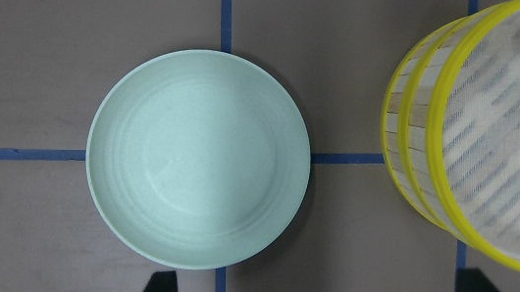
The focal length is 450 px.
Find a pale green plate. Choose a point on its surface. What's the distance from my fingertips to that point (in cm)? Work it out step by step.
Where the fingertips would meet: at (313, 279), depth ≈ 16.0 cm
Pale green plate: at (198, 150), depth ≈ 43.1 cm
Forward = object depth - fingertip depth = 43.1 - 16.0 = 27.1 cm
Right of the fingertips ≈ -8.9 cm
Down from the fingertips ≈ -2.5 cm
Total distance = √(forward² + right² + down²) = √(27.1² + (-8.9)² + (-2.5)²) = 28.6 cm
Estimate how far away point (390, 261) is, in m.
0.455
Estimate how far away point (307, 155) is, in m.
0.418
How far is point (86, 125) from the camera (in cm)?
42.4
